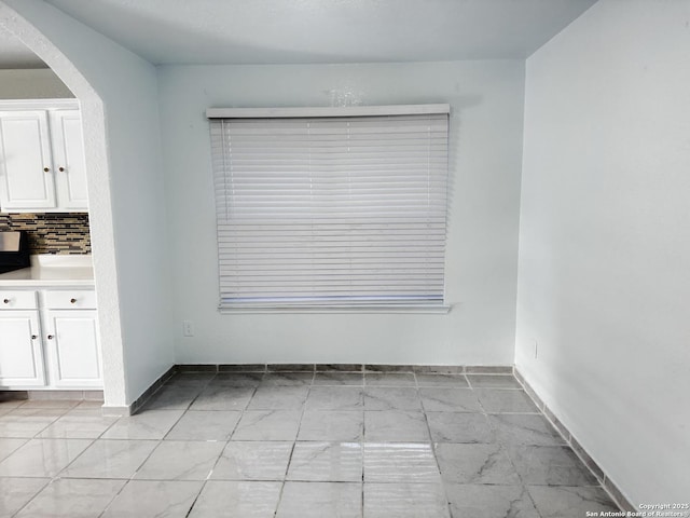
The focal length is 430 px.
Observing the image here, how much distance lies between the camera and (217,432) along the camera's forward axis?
269 cm

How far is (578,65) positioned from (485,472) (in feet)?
7.57

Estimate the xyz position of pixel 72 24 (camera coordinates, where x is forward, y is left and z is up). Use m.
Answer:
(2.40, 1.53, 1.32)

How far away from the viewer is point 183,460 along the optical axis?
2.41 meters

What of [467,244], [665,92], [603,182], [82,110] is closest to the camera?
[665,92]

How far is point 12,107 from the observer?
3.00m

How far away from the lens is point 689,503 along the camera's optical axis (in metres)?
1.59

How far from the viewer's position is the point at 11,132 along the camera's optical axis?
304 centimetres

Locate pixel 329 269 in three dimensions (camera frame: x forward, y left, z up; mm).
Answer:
(3477, 127, -83)

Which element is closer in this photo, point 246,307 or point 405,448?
point 405,448

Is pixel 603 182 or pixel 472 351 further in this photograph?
pixel 472 351

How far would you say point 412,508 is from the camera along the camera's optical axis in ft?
6.57

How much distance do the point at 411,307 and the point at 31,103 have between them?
3.14 metres

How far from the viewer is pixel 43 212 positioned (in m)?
3.23

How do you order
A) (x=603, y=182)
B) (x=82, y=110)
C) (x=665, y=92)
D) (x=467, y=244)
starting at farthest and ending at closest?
(x=467, y=244) > (x=82, y=110) > (x=603, y=182) > (x=665, y=92)

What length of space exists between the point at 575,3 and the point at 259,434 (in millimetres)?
3010

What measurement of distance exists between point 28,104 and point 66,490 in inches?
99.5

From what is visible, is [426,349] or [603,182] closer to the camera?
[603,182]

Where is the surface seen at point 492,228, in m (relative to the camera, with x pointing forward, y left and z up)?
(3.38, -1.17, 0.24)

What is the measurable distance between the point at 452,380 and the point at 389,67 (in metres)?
2.49

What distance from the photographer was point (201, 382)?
135 inches

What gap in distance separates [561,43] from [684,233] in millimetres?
1599

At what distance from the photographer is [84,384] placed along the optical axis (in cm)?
305
